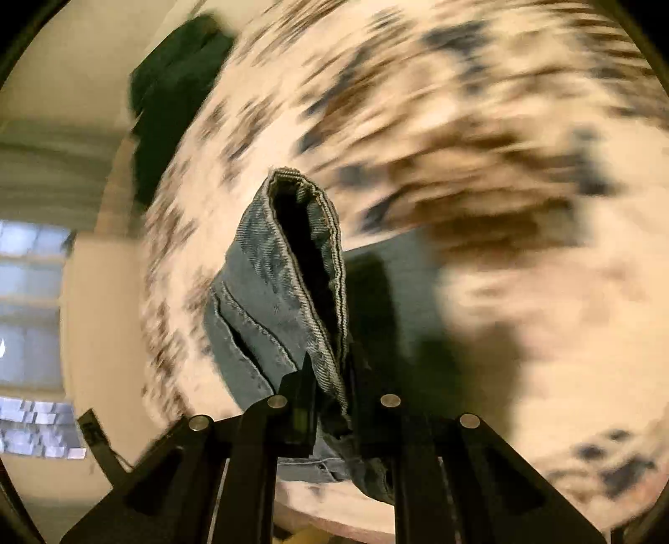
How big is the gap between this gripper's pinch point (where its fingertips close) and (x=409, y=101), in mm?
187

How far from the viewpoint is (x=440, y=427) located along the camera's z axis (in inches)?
2.52

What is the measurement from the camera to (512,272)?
0.371 ft

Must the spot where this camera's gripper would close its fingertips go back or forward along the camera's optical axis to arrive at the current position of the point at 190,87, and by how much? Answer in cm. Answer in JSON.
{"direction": "forward", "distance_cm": 64.4}

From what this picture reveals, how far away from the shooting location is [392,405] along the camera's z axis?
0.234ft

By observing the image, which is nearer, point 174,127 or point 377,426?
point 377,426

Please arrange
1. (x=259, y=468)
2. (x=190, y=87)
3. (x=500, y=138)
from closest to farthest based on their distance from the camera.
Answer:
(x=259, y=468)
(x=500, y=138)
(x=190, y=87)

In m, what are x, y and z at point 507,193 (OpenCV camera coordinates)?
(0.099, -0.051, 0.114)

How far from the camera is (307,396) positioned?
79mm

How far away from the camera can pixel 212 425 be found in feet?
0.205

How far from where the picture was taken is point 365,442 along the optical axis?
0.060 metres

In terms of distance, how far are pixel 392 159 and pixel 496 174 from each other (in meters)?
0.076

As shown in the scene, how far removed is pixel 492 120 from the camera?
11.3 centimetres

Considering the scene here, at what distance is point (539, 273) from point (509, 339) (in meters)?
0.039

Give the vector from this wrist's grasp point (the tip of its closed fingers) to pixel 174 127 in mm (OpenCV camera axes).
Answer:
(-665, -691, 647)

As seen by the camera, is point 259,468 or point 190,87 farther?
point 190,87

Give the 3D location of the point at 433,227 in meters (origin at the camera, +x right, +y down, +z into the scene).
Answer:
(0.062, -0.034, 0.146)

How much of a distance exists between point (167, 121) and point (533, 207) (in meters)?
1.217

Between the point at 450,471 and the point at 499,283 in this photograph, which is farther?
the point at 499,283

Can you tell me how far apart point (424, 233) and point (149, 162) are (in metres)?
1.256

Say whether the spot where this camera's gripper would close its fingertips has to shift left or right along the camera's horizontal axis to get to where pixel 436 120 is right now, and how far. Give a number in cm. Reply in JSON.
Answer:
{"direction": "right", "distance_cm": 7.1}

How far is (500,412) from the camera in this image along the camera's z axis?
108 millimetres

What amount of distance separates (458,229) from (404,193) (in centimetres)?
4.6

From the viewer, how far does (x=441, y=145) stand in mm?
141

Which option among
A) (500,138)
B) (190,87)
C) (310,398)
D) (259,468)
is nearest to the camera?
(259,468)

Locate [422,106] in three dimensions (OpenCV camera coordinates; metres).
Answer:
(0.066, -0.130, 0.148)

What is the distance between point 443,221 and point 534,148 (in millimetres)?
77
